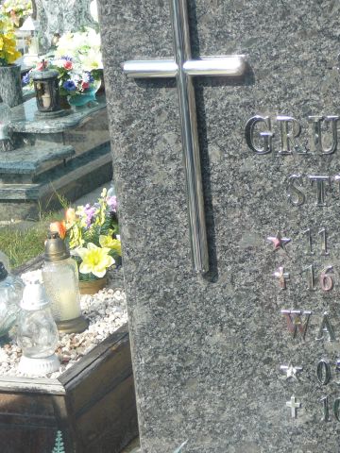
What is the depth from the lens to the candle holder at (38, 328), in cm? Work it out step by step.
Edges: (35, 280), (39, 376)
Real size parallel to the image plane ≈ 23.0 cm
Size in pixels = sqrt((39 - 35)^2 + (376 - 280)^2) = 96 px
Focal length ≈ 1340 px
Depth = focal length * real size / size in pixels = 1340 * 23.0 / 96 = 321.0 cm
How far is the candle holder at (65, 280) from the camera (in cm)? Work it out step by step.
Edges: (50, 226), (71, 333)
Real size parallel to the image plane ≈ 28.4 cm
Size in pixels = sqrt((71 - 50)^2 + (333 - 226)^2) = 109 px
Depth = focal length * real size / size in pixels = 1340 * 28.4 / 109 = 349.1 cm
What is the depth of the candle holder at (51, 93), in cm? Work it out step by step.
Edges: (43, 59), (50, 118)
Real size parallel to the image plane ≈ 28.0 cm
Size in pixels = sqrt((50 - 43)^2 + (118 - 59)^2) = 59 px
Depth = focal length * real size / size in pixels = 1340 * 28.0 / 59 = 635.9 cm
